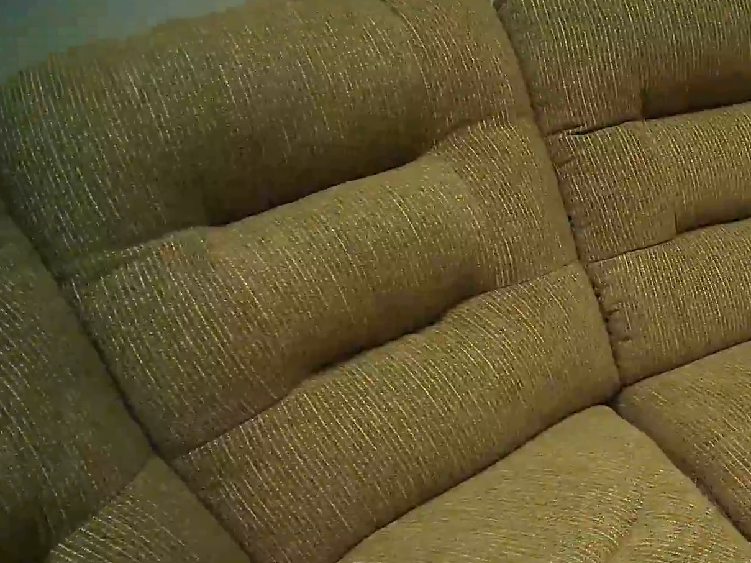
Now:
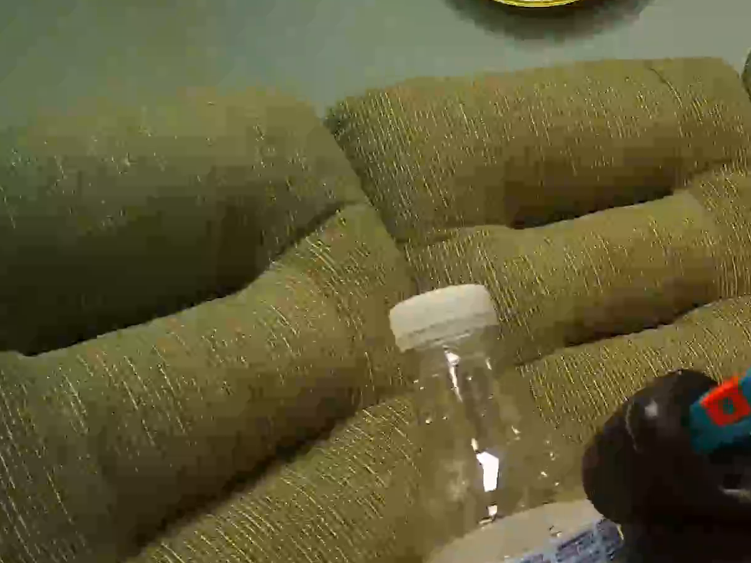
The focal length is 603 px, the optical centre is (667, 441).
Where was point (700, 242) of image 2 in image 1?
[462, 222]
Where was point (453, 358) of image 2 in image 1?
moved
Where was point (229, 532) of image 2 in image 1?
out of view
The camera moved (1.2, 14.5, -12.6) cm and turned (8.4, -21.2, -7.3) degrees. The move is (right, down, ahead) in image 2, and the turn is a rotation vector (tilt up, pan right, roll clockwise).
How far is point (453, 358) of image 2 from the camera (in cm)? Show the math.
Same point in image 1: it moved, so can't triangulate
Estimated depth ≈ 19.6 cm
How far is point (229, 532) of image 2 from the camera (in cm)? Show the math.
Same point in image 1: out of view, so can't triangulate
Estimated depth ≈ 53.6 cm
